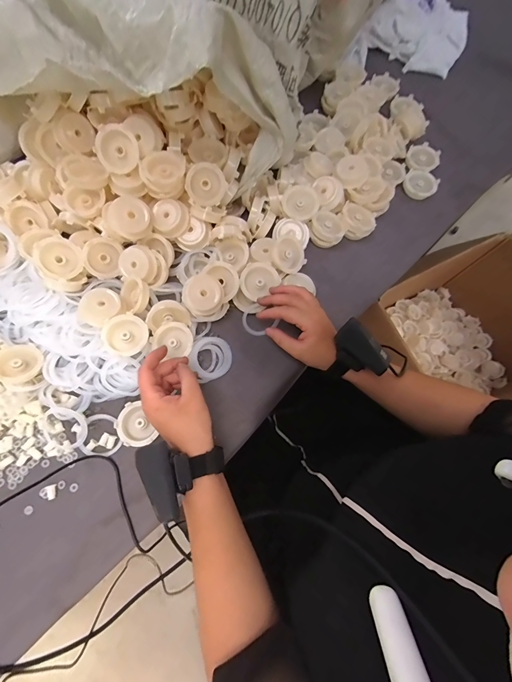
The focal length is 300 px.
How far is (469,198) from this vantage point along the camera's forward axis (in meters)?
0.525

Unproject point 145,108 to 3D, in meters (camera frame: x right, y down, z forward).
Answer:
(-0.160, -0.338, 0.437)

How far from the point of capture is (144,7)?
11.24 inches

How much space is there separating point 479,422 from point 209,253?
392mm

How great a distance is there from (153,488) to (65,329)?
228 millimetres

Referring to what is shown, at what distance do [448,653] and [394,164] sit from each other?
0.596 m

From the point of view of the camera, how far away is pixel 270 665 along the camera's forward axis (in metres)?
0.238

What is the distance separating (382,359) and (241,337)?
18.2cm

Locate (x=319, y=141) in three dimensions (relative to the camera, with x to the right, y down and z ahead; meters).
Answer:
(0.108, -0.337, 0.506)

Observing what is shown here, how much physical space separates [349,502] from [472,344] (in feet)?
3.383

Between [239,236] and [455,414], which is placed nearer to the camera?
[455,414]

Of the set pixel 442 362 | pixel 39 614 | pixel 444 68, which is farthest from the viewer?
pixel 442 362

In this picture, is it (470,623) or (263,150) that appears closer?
(470,623)

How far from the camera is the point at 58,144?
0.409m

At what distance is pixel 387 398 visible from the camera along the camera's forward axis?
15.06 inches

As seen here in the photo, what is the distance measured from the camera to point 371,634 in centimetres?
20.1

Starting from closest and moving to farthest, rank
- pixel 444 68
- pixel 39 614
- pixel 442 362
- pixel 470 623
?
pixel 470 623, pixel 39 614, pixel 444 68, pixel 442 362

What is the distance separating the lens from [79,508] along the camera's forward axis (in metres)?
0.355

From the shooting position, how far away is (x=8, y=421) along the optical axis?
0.365 m

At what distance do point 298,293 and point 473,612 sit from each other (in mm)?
316

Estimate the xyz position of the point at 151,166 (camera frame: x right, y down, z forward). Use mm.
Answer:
(-135, -226, 387)

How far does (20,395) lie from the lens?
0.368m

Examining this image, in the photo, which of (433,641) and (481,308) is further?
(481,308)
